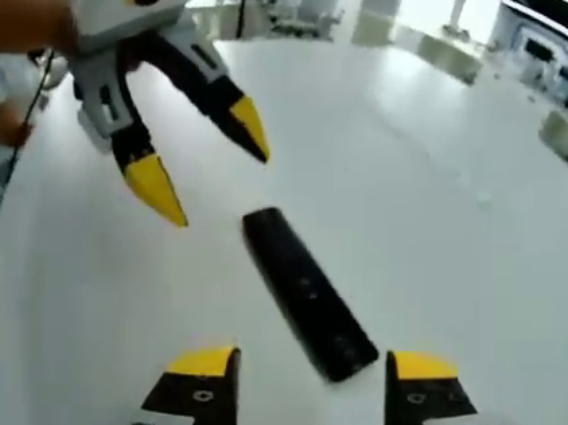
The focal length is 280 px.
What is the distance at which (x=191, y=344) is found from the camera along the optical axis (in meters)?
0.173

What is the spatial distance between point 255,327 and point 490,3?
4.651 metres

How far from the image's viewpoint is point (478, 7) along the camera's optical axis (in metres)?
2.464

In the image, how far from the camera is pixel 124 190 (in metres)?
0.263

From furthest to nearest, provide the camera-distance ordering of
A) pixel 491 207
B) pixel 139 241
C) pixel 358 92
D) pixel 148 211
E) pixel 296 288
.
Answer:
1. pixel 358 92
2. pixel 491 207
3. pixel 148 211
4. pixel 139 241
5. pixel 296 288

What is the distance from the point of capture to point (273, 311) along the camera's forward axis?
19.8cm

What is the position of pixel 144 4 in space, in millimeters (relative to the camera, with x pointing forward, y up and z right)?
(119, 120, -85)

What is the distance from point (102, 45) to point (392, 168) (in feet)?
1.089

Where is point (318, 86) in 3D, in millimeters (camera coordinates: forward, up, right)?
(496, 237, 61)

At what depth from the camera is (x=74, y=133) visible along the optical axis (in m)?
0.325

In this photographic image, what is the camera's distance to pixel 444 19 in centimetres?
276.9

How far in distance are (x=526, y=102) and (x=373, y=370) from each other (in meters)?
2.375

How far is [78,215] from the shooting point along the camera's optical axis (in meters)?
0.231

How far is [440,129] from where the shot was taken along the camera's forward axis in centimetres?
45.3

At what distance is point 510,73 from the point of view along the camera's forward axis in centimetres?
163.2

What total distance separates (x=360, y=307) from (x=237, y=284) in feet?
0.314

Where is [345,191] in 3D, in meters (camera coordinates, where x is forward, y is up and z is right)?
(0.295, 0.022, 0.064)

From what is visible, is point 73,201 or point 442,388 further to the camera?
point 73,201

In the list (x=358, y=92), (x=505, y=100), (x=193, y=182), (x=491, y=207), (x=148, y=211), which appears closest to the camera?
(x=148, y=211)

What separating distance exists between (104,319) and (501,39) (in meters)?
4.731

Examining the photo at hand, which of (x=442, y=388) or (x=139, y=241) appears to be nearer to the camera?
(x=442, y=388)

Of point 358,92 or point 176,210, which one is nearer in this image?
point 176,210

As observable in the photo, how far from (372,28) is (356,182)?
3203 mm
